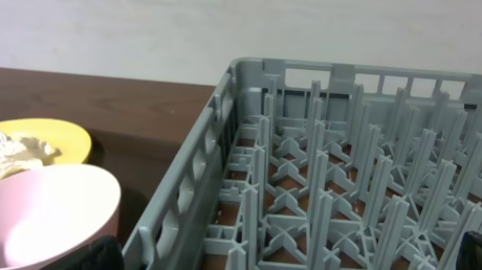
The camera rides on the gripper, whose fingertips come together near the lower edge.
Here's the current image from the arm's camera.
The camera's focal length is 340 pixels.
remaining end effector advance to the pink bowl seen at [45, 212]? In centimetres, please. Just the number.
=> 18
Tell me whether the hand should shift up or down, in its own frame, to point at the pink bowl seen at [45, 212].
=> down
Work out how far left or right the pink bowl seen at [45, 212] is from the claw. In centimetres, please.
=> 21 left
